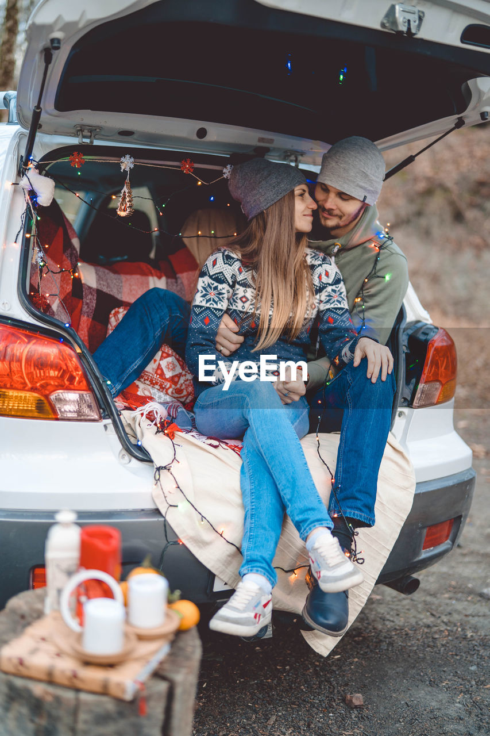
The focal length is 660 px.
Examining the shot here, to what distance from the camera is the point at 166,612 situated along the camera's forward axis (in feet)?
5.00

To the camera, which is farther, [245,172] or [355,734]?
[245,172]

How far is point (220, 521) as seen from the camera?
2.07m

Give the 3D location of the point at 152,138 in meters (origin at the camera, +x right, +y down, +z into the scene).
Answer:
(-0.41, -1.01, 2.91)

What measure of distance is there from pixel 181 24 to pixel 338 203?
1.17 meters

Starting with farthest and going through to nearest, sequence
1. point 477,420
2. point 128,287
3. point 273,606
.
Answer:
point 477,420, point 128,287, point 273,606

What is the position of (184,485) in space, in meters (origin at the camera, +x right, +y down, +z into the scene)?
(-0.19, 0.36, 2.03)

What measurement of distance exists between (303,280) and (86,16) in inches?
51.6

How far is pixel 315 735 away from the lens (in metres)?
2.17

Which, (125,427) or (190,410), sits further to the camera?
(190,410)

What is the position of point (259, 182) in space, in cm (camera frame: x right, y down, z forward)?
(6, -80, 283)

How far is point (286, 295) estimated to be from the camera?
8.80ft

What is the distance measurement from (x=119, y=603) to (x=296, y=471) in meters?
0.89

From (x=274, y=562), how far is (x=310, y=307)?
1.07 meters

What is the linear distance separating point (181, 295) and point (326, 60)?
1.33 metres

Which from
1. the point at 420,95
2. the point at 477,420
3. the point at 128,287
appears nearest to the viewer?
the point at 420,95

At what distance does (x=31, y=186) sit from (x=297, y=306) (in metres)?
1.11

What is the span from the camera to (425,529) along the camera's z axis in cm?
241

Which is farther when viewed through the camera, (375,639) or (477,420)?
(477,420)

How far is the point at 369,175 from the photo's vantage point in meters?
2.95

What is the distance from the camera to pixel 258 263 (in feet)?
8.92

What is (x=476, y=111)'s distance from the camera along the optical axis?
9.13 feet

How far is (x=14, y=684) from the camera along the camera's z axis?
1.37 m
